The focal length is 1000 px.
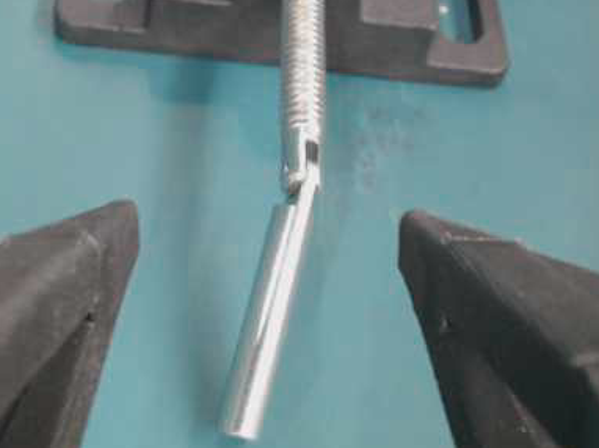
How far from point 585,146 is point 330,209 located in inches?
4.11

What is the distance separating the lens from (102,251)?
0.14 metres

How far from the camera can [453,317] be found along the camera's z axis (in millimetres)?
142

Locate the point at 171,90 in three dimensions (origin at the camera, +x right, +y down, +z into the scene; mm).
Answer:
(-45, -47, 346)

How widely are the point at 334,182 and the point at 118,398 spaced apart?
0.347 feet

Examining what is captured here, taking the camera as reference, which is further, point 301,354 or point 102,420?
point 301,354

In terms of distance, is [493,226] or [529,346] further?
[493,226]

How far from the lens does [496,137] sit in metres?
0.36

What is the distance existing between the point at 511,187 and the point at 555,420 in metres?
0.25

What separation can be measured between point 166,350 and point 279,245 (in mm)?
47

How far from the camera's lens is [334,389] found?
11.69 inches

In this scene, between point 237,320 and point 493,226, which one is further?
point 493,226

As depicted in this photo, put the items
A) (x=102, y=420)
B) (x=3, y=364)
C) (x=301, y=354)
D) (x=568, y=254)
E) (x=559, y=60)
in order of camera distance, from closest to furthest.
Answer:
(x=3, y=364), (x=102, y=420), (x=301, y=354), (x=568, y=254), (x=559, y=60)

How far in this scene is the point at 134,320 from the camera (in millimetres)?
295

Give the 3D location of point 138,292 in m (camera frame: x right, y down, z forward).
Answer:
(-0.048, 0.021, 0.300)

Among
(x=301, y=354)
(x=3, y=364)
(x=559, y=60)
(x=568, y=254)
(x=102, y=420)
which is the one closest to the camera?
(x=3, y=364)

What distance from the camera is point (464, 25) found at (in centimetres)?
39.3

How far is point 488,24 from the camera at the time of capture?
1.264 feet

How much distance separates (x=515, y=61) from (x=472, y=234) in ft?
0.84

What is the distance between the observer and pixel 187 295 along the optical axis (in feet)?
0.99

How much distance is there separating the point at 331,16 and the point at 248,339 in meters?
0.12

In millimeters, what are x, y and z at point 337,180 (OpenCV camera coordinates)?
(13, -15, 339)

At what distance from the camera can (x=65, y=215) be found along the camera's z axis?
0.31m
